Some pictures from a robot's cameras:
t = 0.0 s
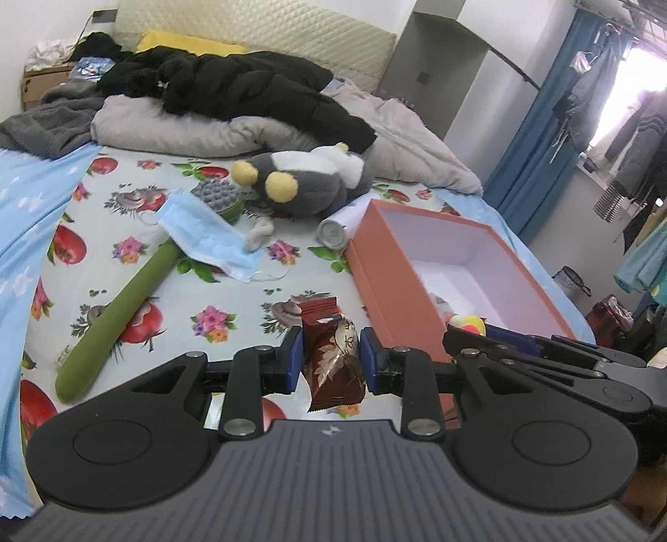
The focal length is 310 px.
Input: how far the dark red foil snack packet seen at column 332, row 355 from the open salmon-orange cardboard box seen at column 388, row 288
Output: Around 31.3 cm, point to point.
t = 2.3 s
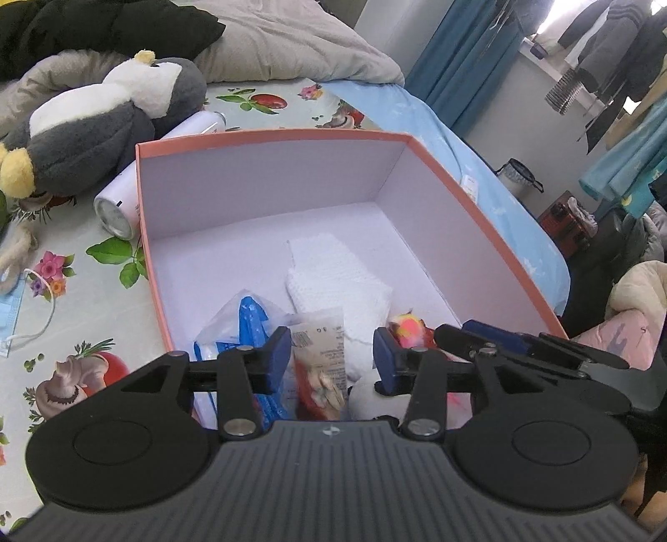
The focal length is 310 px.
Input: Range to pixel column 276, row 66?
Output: It's about 53.8 cm away.
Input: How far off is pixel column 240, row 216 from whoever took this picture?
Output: Looks like 33.0 cm.
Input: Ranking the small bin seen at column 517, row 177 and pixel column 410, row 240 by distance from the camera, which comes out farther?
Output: The small bin seen at column 517, row 177 is further.
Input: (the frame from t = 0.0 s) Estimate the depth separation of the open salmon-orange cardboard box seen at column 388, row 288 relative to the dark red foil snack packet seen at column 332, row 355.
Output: Just about 30.3 cm.
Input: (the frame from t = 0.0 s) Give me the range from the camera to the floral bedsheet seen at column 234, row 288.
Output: Around 43.2 cm.
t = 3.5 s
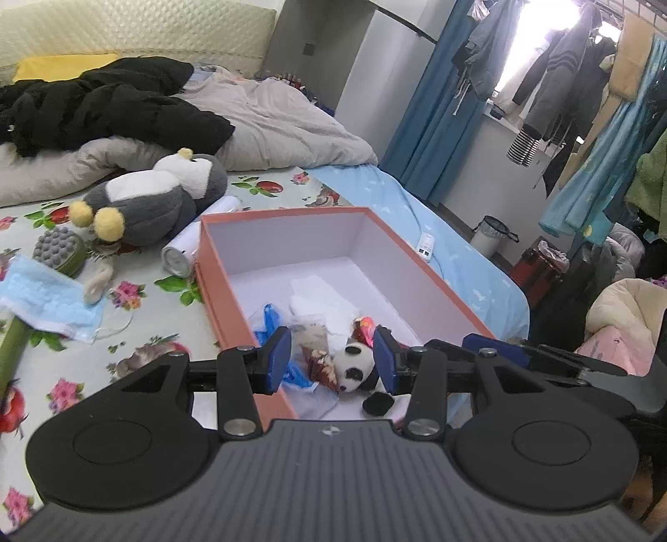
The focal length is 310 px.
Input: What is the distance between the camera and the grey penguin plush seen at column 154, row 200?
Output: 42.3 cm.
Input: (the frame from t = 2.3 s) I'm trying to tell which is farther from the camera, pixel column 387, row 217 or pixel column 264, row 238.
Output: That would be pixel column 387, row 217.
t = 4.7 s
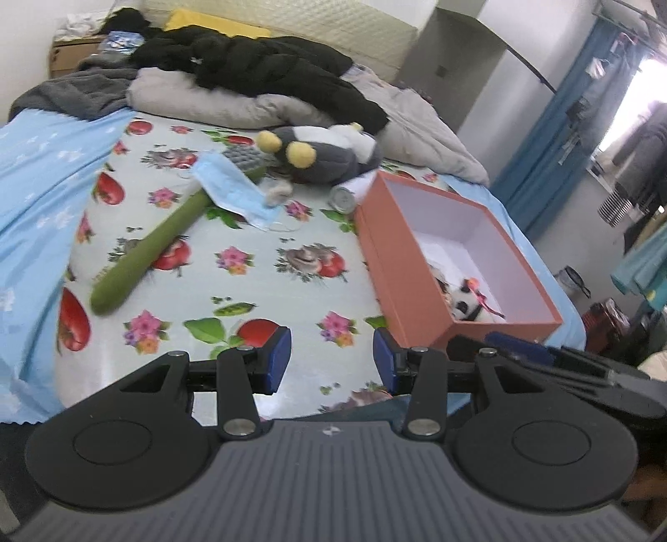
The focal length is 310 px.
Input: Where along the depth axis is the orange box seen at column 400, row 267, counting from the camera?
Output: Maybe 46.2 cm.
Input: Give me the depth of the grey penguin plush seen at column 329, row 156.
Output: I'd say 60.2 cm.
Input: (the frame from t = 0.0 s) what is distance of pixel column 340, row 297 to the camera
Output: 49.4 cm, roughly.
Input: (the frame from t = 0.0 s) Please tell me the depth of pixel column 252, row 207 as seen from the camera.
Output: 59.4 cm or so.
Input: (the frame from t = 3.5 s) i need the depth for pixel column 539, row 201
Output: About 188.8 cm.
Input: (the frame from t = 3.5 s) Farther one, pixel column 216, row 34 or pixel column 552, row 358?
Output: Pixel column 216, row 34 is deeper.
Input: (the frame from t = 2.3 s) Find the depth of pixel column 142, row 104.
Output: Approximately 28.9 cm.
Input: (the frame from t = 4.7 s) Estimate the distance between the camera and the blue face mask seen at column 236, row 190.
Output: Roughly 54.1 cm from the viewpoint.
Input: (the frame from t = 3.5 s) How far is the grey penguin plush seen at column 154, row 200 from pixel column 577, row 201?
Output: About 142.4 cm apart.
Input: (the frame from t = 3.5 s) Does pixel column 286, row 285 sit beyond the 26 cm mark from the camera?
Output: yes
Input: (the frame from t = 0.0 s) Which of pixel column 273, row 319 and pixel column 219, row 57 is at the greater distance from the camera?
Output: That's pixel column 219, row 57.
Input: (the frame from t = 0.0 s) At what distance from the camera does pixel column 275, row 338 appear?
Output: Looks like 39.6 cm.
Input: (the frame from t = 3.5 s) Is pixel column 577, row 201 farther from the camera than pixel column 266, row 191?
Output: yes
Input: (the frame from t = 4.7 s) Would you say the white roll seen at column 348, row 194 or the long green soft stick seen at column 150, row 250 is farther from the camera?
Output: The white roll is further.
